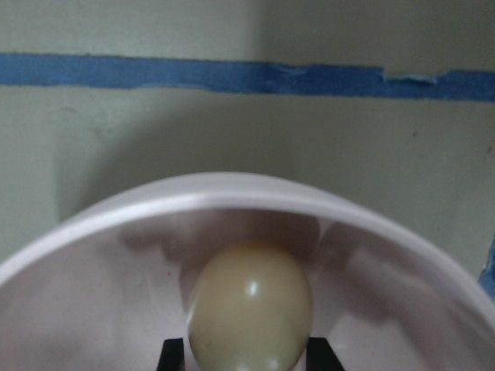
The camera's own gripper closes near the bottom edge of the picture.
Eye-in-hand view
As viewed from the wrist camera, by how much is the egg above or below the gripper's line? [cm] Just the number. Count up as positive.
3.1

